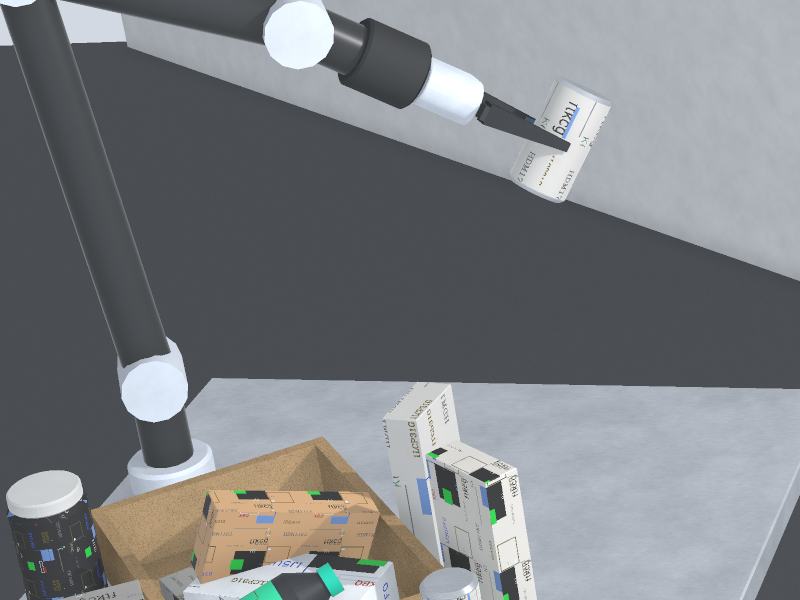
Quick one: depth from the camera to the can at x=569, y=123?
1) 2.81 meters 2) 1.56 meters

1

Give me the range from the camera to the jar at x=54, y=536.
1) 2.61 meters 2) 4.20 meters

1

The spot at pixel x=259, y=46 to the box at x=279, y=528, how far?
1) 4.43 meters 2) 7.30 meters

1

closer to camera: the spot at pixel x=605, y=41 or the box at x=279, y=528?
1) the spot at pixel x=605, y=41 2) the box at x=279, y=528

2

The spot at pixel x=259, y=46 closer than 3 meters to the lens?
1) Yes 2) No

2

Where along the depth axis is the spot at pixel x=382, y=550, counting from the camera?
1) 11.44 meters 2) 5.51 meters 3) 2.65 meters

3

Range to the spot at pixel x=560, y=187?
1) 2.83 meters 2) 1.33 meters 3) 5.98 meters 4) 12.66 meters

1

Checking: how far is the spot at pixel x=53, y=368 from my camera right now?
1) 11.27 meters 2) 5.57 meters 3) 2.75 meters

2

